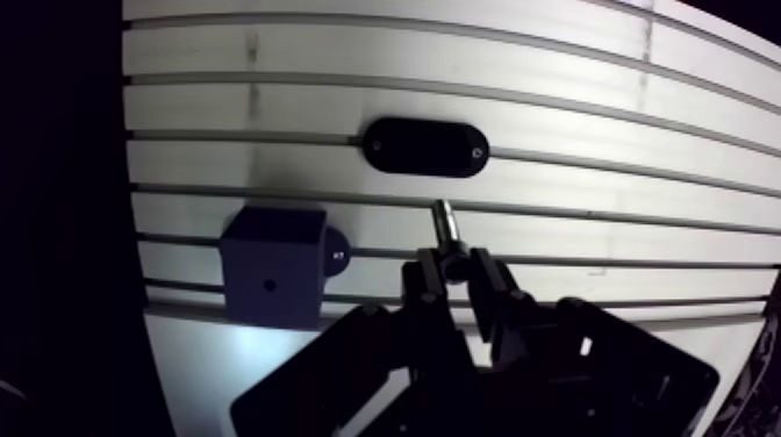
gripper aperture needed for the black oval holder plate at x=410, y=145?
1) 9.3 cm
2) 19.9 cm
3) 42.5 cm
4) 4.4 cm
4
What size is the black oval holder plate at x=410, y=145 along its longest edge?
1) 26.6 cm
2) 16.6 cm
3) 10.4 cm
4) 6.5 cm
3
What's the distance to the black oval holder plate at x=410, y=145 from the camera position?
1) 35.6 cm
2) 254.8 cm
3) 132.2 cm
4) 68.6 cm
1
